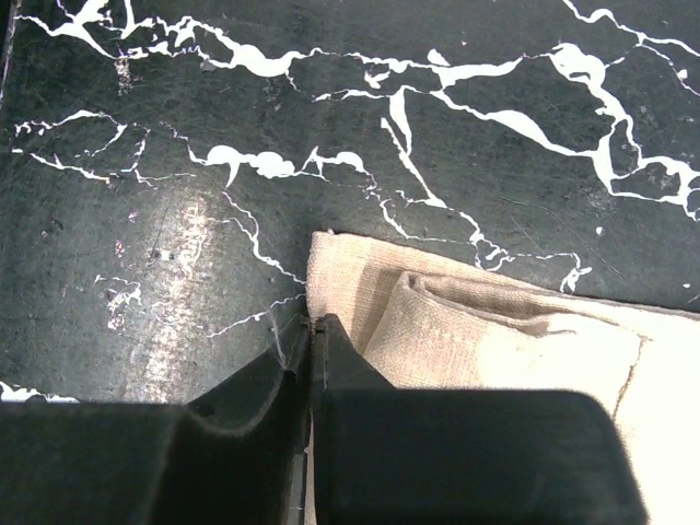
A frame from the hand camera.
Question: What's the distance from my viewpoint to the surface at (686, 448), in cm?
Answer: I'd estimate 17.4cm.

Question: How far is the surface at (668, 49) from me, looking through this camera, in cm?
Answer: Maybe 16.8cm.

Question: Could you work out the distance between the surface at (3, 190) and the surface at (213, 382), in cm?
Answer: About 9.4cm, straight-line.

